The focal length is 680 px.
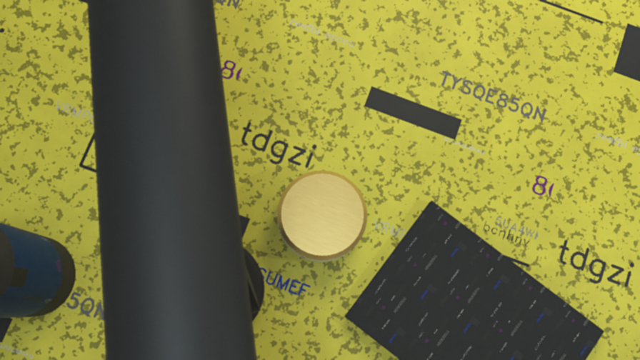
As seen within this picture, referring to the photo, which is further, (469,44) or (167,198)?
(469,44)

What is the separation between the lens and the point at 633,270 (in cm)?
67.5

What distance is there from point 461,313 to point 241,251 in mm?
430

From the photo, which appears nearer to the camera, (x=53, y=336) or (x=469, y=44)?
(x=53, y=336)

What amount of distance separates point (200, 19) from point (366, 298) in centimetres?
41.4

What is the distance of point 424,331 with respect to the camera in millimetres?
640

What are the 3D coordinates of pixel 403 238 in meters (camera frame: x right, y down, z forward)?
(0.081, 0.056, 0.656)

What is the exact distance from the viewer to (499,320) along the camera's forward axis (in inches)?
25.44

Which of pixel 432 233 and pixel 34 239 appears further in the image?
pixel 432 233

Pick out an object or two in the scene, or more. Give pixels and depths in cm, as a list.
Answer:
- can (321,216): 63.3 cm
- book (465,301): 64.8 cm

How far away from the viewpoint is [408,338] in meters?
0.638

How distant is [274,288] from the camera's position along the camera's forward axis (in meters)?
0.653

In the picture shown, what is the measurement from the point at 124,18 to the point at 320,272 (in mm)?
426

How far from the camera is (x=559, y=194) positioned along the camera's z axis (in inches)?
26.99

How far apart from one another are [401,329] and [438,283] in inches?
2.21

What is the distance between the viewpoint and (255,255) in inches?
25.91

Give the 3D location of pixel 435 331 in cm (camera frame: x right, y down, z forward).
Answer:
(10.9, 14.3, 64.1)

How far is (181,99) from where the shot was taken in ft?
0.853
